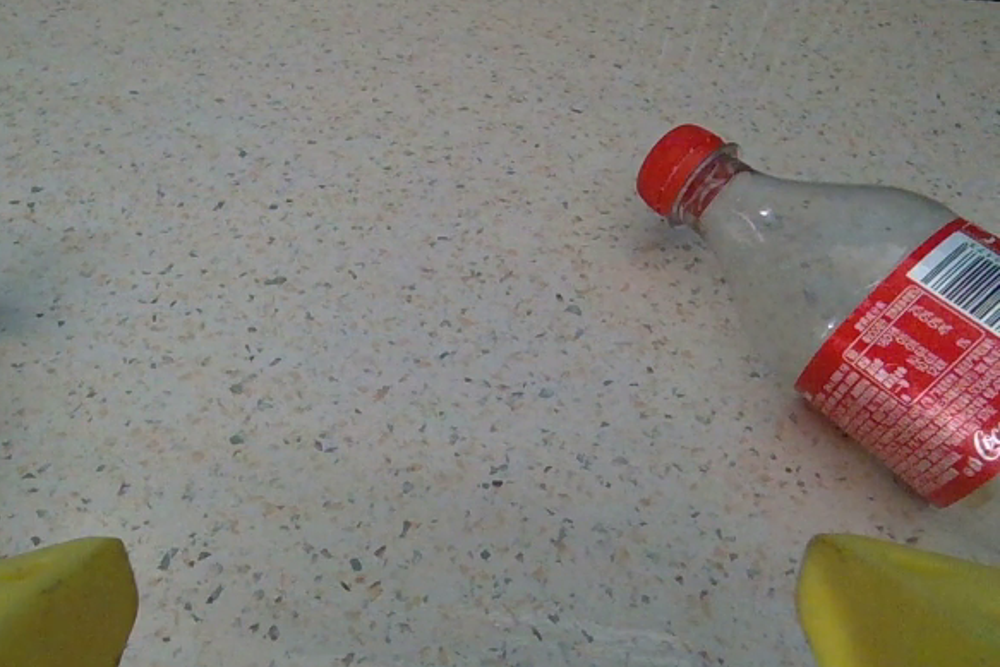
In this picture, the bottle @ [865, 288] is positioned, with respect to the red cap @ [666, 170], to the right.
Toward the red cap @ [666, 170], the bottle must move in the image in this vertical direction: up.
